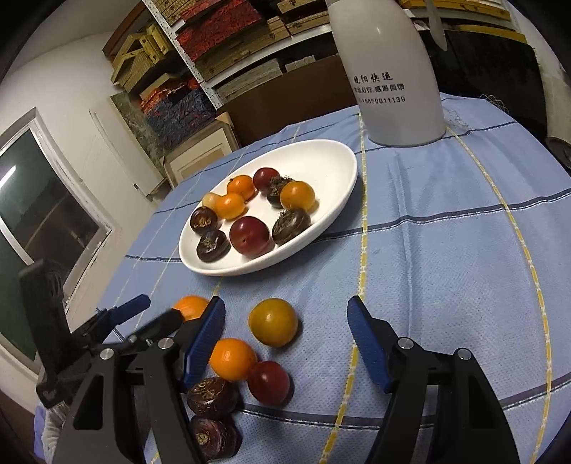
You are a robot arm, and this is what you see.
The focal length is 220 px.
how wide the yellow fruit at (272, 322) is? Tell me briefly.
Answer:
The yellow fruit at (272, 322) is approximately 3.6 cm in width.
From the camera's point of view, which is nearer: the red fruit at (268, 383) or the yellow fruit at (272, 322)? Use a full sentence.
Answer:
Of the red fruit at (268, 383) and the yellow fruit at (272, 322), the shallower in depth is the red fruit.
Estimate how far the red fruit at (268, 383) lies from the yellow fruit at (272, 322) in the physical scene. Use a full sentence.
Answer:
The actual distance between the yellow fruit at (272, 322) and the red fruit at (268, 383) is close to 4.2 cm.
